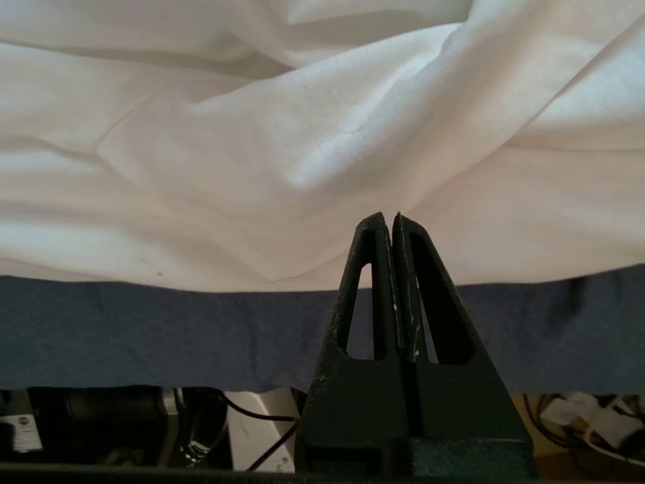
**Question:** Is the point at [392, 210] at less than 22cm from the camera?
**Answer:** Yes

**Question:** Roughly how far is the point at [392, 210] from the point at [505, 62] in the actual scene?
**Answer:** 6.0cm

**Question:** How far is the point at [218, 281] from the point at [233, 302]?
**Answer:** 5.2cm

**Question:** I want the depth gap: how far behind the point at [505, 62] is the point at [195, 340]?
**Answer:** 9.4cm

